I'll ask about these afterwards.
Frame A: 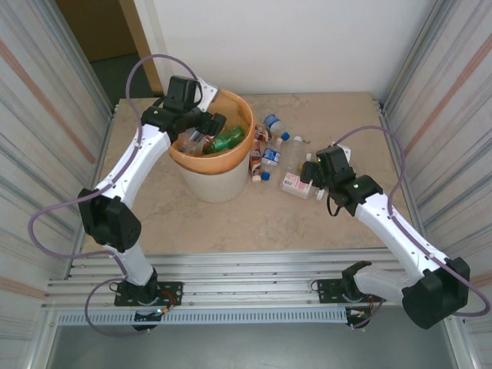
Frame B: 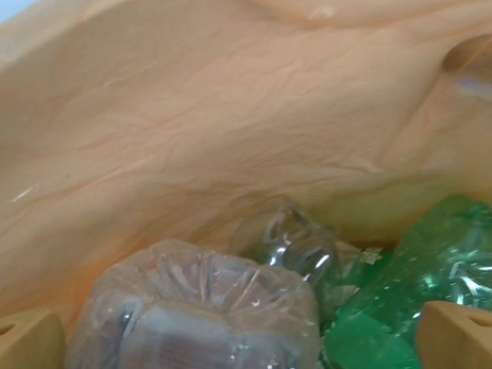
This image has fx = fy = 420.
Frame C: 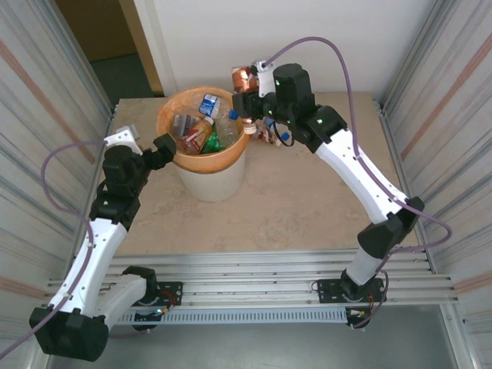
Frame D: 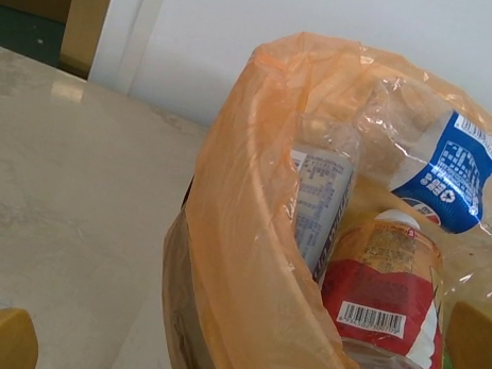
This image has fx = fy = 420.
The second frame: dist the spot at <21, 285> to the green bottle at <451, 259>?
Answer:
approx. 14.8 centimetres
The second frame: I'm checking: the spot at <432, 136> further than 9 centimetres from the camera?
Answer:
yes
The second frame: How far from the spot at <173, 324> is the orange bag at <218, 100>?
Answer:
approx. 7.0 centimetres
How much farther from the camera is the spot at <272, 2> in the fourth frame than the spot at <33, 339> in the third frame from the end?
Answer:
45.6 centimetres
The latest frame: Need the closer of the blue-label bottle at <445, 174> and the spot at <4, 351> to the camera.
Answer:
the spot at <4, 351>
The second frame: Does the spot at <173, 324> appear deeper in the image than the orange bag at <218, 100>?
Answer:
no
